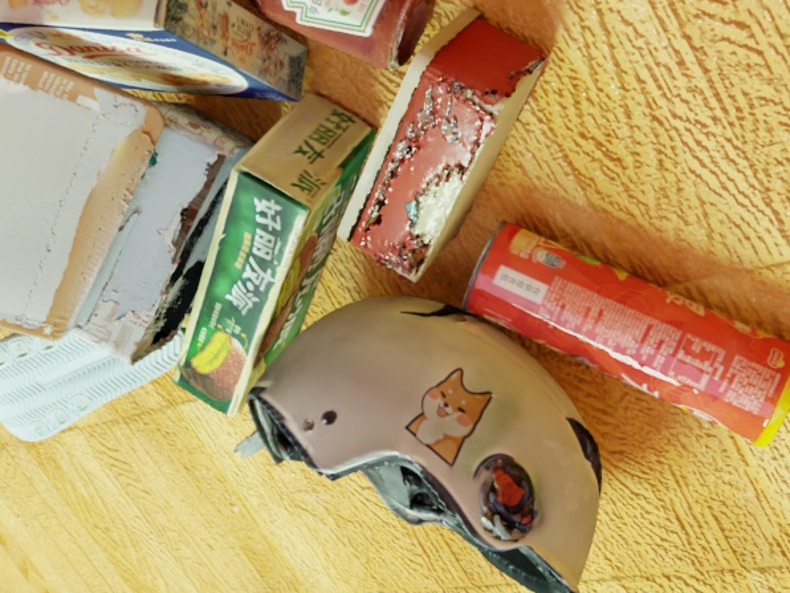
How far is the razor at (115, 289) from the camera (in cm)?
103.6
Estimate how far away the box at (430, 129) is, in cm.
79.2
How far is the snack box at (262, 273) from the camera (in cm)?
91.0
